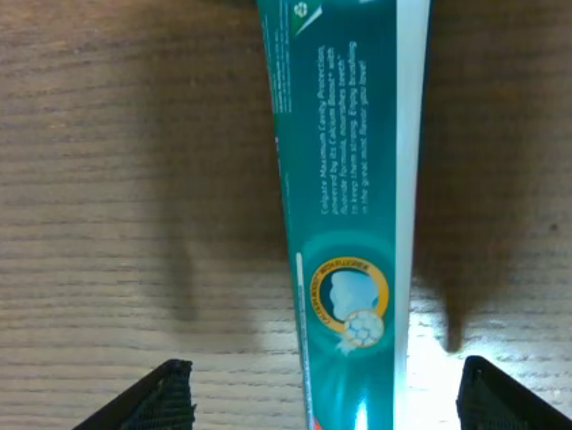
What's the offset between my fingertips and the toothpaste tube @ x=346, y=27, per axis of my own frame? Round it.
0.01 m to the right, 0.07 m up, 0.00 m forward
